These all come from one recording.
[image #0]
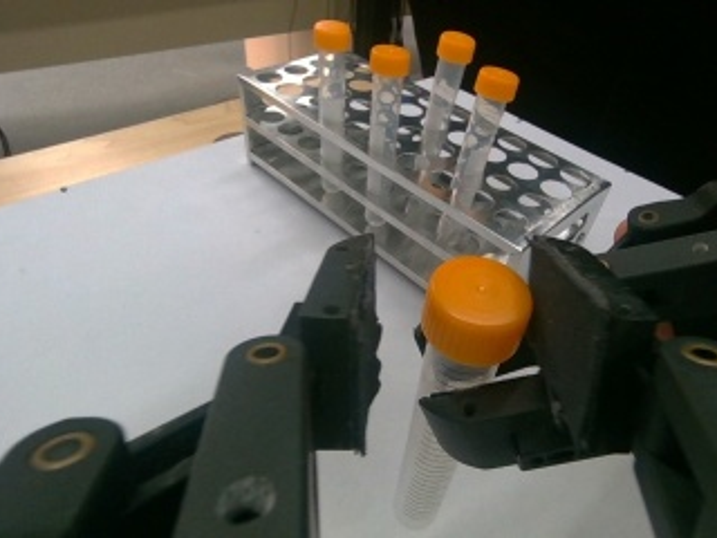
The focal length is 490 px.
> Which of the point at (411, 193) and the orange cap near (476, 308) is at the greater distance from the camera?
the point at (411, 193)
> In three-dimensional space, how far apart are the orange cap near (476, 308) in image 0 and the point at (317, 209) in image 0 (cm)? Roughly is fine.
28 cm
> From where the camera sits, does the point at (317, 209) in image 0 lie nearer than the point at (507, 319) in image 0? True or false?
false
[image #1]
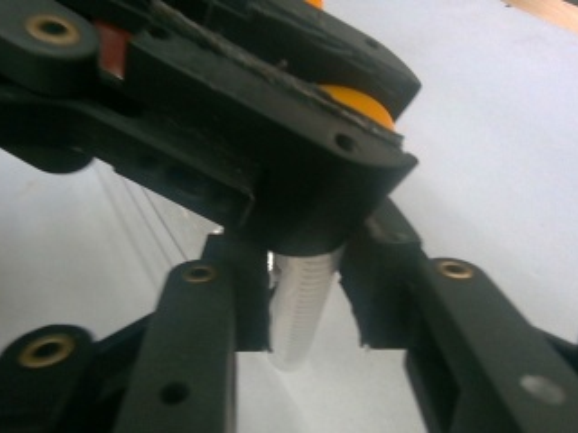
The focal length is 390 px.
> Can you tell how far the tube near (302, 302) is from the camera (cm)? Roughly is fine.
10 cm
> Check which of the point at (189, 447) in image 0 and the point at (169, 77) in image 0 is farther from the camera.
the point at (169, 77) in image 0
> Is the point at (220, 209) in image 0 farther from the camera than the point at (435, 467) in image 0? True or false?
true
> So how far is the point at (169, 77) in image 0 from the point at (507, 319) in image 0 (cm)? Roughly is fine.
234 cm
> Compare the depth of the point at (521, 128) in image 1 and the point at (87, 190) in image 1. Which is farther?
the point at (521, 128) in image 1
